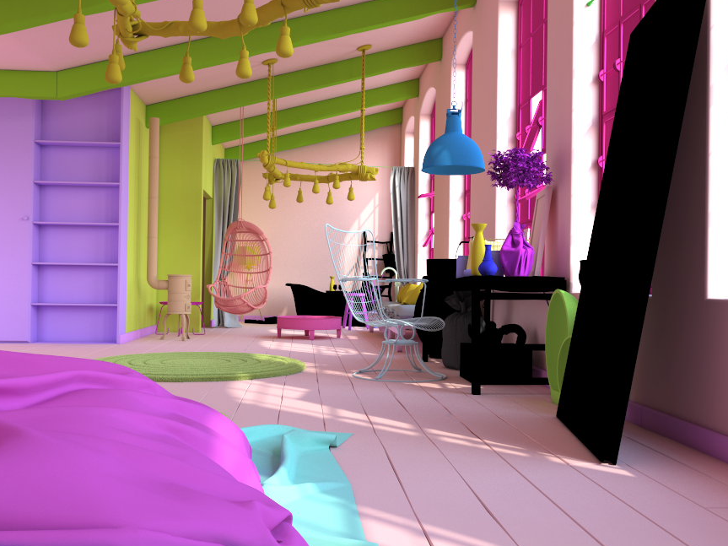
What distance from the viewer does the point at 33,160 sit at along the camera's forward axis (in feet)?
28.2

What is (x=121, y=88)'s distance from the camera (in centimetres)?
891

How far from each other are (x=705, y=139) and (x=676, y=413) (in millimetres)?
1331

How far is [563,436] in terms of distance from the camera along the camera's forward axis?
12.2 ft

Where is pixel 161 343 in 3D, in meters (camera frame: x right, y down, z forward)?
(-2.39, 0.84, 8.81)

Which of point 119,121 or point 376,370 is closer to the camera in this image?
point 376,370

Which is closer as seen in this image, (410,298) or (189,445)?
(189,445)

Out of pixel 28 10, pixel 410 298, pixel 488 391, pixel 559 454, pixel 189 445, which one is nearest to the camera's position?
pixel 189 445

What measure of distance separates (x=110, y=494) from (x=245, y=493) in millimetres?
460

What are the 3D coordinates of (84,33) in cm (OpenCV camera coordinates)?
(-149, -128, 398)

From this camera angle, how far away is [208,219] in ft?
40.2

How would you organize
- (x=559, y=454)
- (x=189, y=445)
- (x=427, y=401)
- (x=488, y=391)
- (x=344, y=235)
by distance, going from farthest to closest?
(x=344, y=235)
(x=488, y=391)
(x=427, y=401)
(x=559, y=454)
(x=189, y=445)

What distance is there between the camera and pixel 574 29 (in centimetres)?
526

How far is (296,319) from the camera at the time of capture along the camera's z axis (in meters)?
9.76

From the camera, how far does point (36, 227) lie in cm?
873

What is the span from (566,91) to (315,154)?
367 inches

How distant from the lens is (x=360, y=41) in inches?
374

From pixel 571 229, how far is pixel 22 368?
3.77 m

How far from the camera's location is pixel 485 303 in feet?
23.8

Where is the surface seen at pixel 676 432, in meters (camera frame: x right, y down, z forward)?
(1.52, 0.78, 3.66)

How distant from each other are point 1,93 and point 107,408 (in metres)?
6.91

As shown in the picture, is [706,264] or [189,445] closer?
[189,445]

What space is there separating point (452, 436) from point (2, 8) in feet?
16.0
